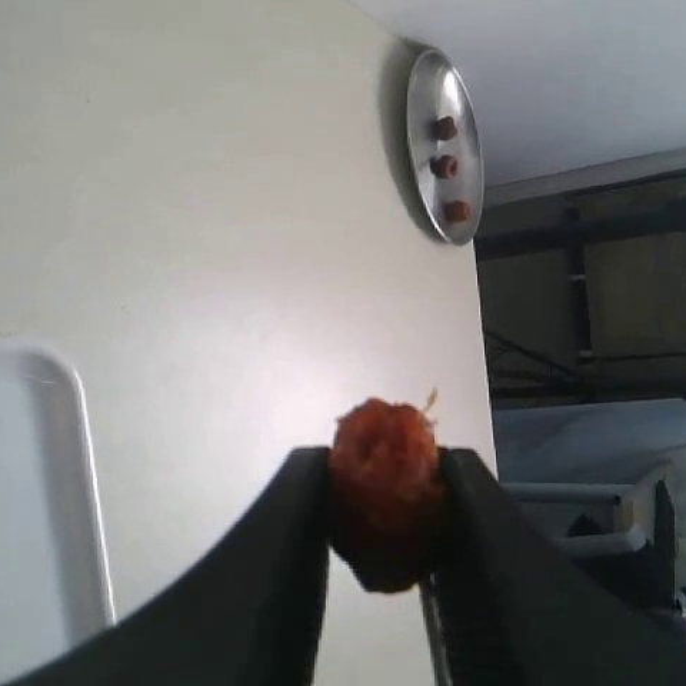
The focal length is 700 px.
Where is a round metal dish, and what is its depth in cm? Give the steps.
Location: (436, 93)
Edges: (424, 51), (463, 243)
Span in pixels = sqrt((463 - 424)**2 + (243 - 51)**2) = 196 px
True span ~ 20.4 cm
Distance = focal length * true span / span in pixels = 700 * 20.4 / 196 = 72.9 cm
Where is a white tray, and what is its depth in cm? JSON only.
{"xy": [17, 568], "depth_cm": 30.1}
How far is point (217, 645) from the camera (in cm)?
6.4
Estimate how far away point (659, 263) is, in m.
3.504
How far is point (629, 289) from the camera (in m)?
3.548
